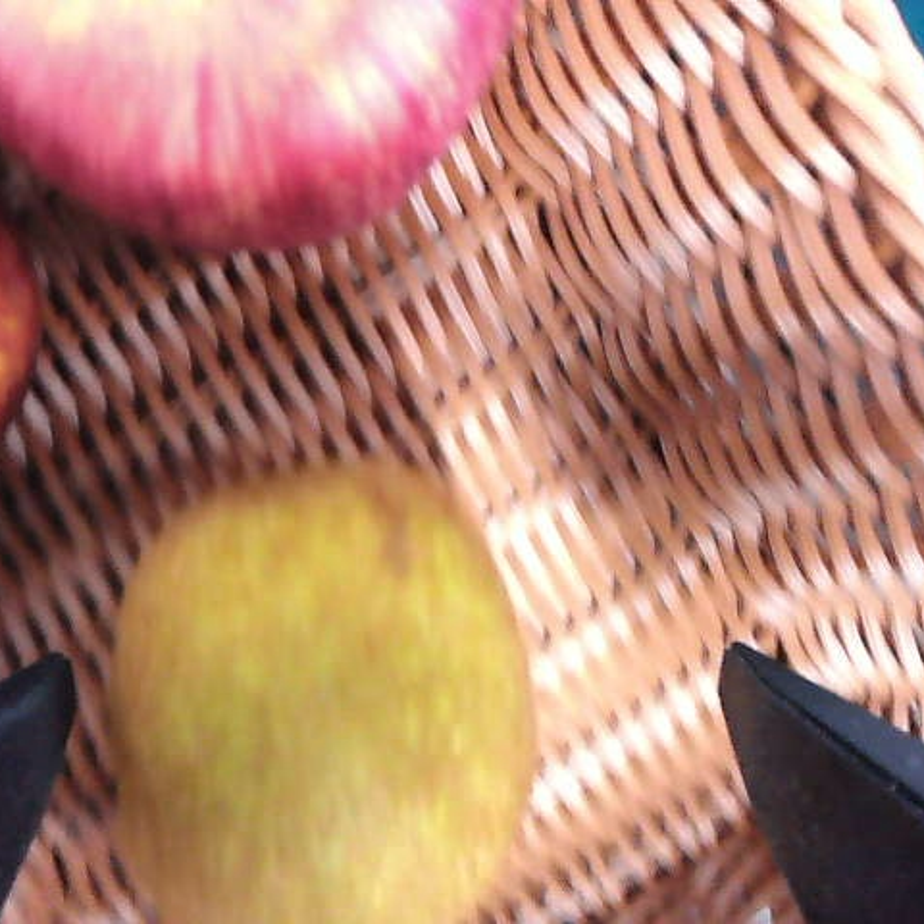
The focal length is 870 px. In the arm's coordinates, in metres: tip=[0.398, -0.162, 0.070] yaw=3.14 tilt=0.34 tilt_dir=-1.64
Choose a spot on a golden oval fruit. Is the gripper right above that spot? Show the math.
Golden oval fruit: pixel (324, 695)
Spot straight below the gripper: (408, 673)
Offset right in the picture ~ -0.011 m
Offset up in the picture ~ 0.000 m
Picture right, in the arm's axes = (cos(yaw), sin(yaw)) = (cos(3.14), sin(3.14)) = (-1.000, 0.002)
Picture up, in the arm's axes = (-sin(yaw), cos(yaw)) = (-0.002, -1.000)
Move = offset right * picture right + offset up * picture up = -0.011 * (-1.000, 0.002) + 0.000 * (-0.002, -1.000) = (0.011, 0.000) m
Target = tip + move = (0.398, -0.162) + (0.011, 0.000) = (0.409, -0.162) m
Length of the move = sqrt(0.011**2 + 0.000**2) = 0.011 m
Lined up (within 0.02 m)? 0.011 < 0.02, so yes
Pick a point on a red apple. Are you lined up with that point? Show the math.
Red apple: pixel (216, 99)
Spot straight below the gripper: (408, 673)
Offset right in the picture ~ -0.019 m
Offset up in the picture ~ 0.065 m
Picture right, in the arm's axes = (cos(yaw), sin(yaw)) = (cos(3.14), sin(3.14)) = (-1.000, 0.002)
Picture up, in the arm's axes = (-sin(yaw), cos(yaw)) = (-0.002, -1.000)
Move = offset right * picture right + offset up * picture up = -0.019 * (-1.000, 0.002) + 0.065 * (-0.002, -1.000) = (0.019, -0.065) m
Target = tip + move = (0.398, -0.162) + (0.019, -0.065) = (0.417, -0.227) m
Length of the move = sqrt(0.019**2 + (-0.065)**2) = 0.068 m
Lined up (within 0.02 m)? 0.068 >= 0.02, so no
